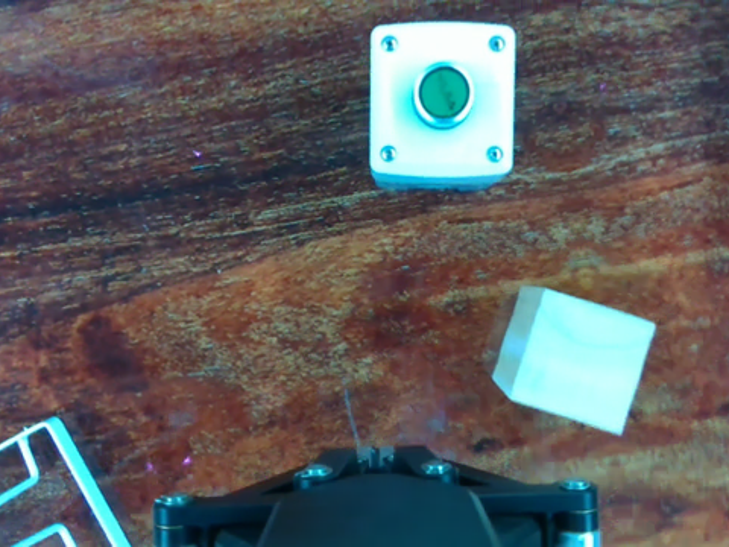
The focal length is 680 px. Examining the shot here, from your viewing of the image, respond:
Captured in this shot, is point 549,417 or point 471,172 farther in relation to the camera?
point 549,417

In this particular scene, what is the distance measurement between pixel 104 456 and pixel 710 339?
370 millimetres

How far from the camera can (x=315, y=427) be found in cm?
41.5

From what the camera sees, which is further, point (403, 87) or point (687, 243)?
point (687, 243)

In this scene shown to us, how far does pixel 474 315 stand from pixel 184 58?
0.231 metres

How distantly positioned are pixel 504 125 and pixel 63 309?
0.281 metres

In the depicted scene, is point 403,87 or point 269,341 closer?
point 403,87

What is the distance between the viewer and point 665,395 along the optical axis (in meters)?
0.405

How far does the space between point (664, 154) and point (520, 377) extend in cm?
16.6

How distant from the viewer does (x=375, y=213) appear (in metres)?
0.411

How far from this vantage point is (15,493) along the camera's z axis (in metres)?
0.422

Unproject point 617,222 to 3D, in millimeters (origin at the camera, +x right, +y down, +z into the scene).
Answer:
(150, -30, 405)

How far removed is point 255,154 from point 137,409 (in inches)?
6.69

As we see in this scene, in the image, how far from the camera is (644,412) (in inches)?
15.97

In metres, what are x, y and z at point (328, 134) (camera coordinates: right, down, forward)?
(-0.021, -0.083, 0.412)

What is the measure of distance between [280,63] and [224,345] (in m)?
0.172

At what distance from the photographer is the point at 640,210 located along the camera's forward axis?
40.4 cm

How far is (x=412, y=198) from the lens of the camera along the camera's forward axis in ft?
1.344

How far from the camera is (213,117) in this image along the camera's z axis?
1.359 feet

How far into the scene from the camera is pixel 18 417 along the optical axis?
42.2 centimetres

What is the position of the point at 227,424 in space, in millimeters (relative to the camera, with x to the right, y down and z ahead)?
(-83, 91, 416)
